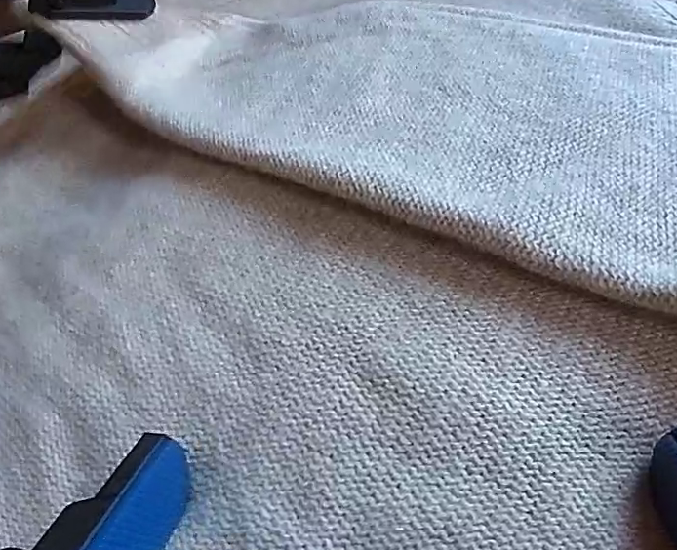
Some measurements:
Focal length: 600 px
Prompt: Looking at this photo, what's the depth of the surface at x=254, y=188? Answer in inches.
Response: Around 7 inches

Prompt: Could you tell me how far apart the surface at x=47, y=132 and the surface at x=132, y=431 really are? Answer in inches.
Response: Around 7 inches

Prompt: Depth reading at the surface at x=298, y=348? Answer in inches.
Response: Around 6 inches

Prompt: 10 inches — is the surface at x=64, y=343 closer than that to the camera?
Response: Yep

Prompt: If you measured straight from the surface at x=254, y=188 to the surface at x=64, y=343 with a ruler, what would you get? Answer in inches.
Response: Around 3 inches

